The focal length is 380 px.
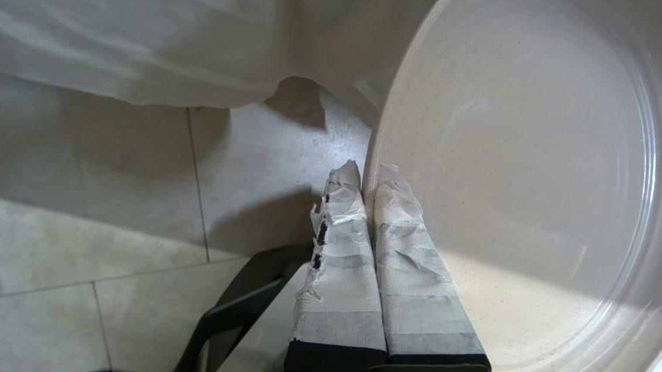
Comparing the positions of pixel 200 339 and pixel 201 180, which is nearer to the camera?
pixel 200 339

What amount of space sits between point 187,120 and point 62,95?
0.17 meters

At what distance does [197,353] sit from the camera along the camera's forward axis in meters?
0.46

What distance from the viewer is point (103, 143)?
1.865 feet

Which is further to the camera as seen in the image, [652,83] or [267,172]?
[267,172]

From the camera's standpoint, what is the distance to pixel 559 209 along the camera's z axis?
184mm

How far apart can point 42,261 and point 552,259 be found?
66.1 cm

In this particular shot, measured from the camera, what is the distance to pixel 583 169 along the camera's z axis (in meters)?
0.18

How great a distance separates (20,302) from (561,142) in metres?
0.71

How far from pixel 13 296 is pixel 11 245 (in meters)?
0.08

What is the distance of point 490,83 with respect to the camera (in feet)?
0.54

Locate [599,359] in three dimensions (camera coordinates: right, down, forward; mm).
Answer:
(129, 83, 175)

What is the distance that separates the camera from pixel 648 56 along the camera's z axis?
0.17 metres

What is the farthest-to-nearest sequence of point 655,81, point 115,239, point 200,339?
point 115,239, point 200,339, point 655,81

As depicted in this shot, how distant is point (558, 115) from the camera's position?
0.18 metres

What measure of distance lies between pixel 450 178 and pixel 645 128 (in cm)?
10.4

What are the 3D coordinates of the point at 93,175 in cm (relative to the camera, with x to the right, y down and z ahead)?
(-35.4, -1.7, 57.2)

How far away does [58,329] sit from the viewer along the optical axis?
1.907 ft

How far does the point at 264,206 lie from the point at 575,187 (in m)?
0.55

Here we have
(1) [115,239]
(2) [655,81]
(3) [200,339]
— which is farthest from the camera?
(1) [115,239]

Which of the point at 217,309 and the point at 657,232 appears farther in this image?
the point at 217,309

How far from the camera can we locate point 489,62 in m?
0.16

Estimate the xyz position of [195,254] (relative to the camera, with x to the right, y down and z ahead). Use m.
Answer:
(-0.230, 0.117, 0.648)
